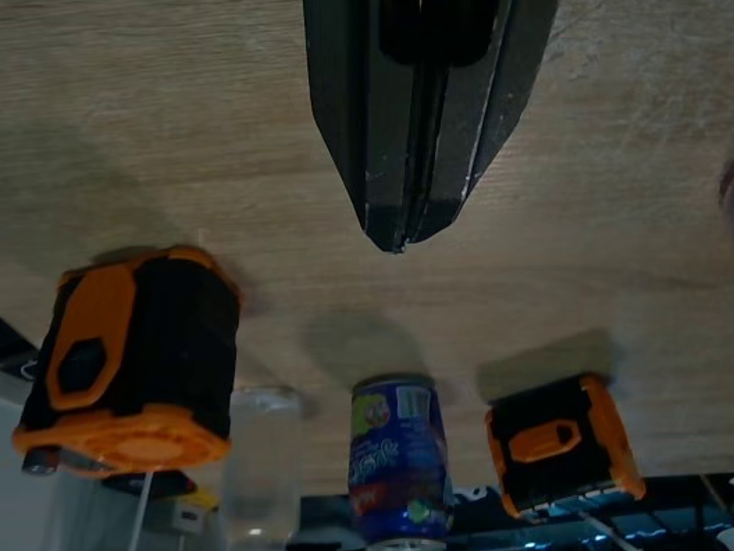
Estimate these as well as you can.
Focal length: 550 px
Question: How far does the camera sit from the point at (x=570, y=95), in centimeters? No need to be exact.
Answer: roughly 19 cm

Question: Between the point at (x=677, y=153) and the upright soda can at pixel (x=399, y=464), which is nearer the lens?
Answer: the point at (x=677, y=153)

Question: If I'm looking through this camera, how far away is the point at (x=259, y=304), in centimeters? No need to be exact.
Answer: roughly 29 cm

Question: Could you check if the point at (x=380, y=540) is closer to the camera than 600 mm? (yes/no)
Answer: yes

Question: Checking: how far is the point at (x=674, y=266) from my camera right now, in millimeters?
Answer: roughly 278 mm

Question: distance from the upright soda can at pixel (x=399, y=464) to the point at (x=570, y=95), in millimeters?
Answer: roughly 229 mm

